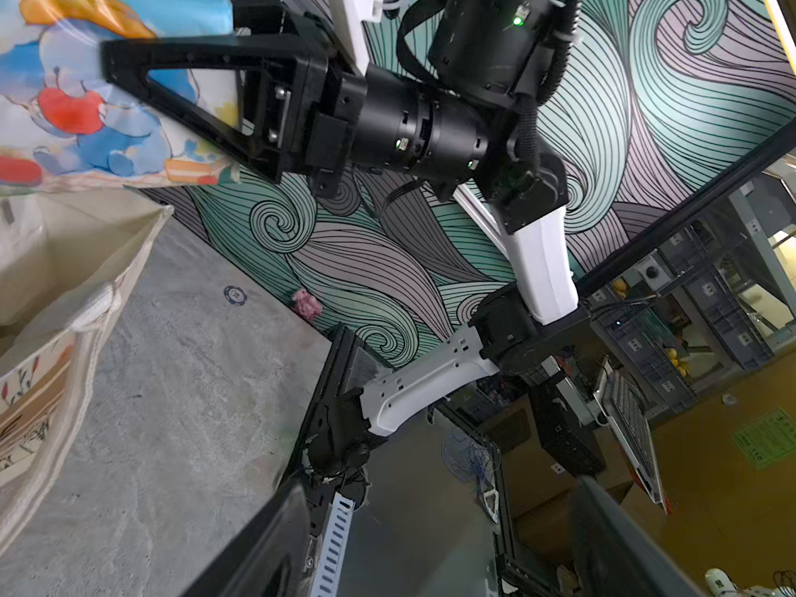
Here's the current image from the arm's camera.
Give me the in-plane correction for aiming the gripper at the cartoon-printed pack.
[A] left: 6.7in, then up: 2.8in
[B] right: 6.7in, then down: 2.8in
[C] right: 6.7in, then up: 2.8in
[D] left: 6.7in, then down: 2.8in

[A] left: 6.7in, then up: 2.8in

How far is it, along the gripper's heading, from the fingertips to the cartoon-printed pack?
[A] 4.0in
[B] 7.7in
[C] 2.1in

[A] 4.0in

